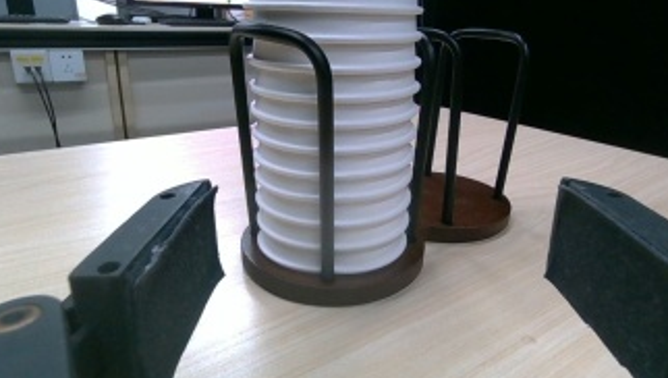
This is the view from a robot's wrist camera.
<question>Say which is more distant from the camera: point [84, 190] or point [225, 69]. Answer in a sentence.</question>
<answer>The farther one is point [225, 69].</answer>
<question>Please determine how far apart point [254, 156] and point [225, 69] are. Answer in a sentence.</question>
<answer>I'd say 139.2 cm.</answer>
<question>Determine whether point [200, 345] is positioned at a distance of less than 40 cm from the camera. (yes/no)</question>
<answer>yes</answer>
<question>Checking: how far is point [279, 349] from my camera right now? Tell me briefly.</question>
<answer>Depth: 19.9 cm.</answer>
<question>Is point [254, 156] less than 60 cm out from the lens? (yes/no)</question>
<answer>yes</answer>
